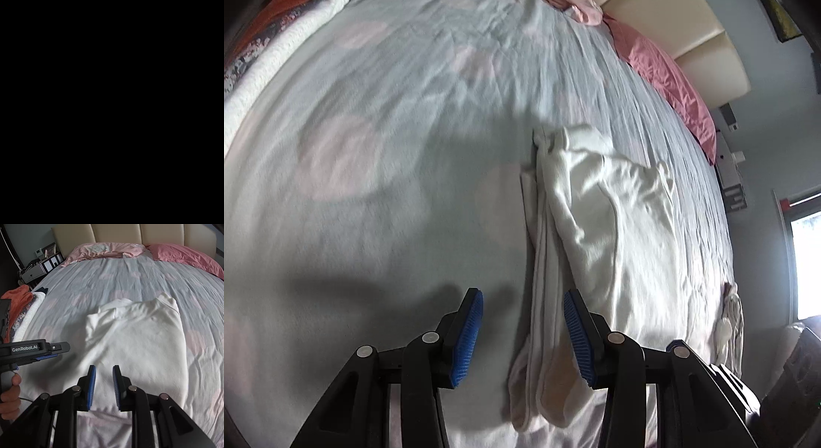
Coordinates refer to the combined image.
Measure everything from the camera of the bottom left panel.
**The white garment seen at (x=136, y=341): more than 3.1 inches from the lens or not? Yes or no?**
yes

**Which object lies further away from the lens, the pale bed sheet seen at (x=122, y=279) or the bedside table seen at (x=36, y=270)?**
the bedside table

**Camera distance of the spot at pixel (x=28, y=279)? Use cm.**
85.9 centimeters

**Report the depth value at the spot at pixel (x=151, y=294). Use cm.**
32.2 centimeters

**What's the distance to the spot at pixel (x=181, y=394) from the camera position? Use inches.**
5.0 inches

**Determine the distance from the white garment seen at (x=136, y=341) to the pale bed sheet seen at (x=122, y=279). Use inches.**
12.8 inches

